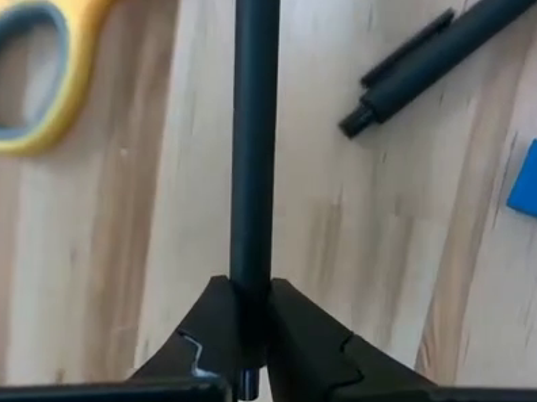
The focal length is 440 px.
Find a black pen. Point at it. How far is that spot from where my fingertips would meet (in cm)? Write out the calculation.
Where the fingertips would meet: pixel (264, 302), depth ≈ 11.0 cm
Black pen: pixel (445, 43), depth ≈ 11.5 cm
Forward = object depth - fingertip depth = 11.5 - 11.0 = 0.5 cm
Right of the fingertips ≈ 4.8 cm
Down from the fingertips ≈ -6.7 cm
Distance = sqrt(forward^2 + right^2 + down^2) = sqrt(0.5^2 + 4.8^2 + (-6.7)^2) = 8.3 cm
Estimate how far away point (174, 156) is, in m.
0.131
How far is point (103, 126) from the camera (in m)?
0.132
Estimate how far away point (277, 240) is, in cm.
13.2
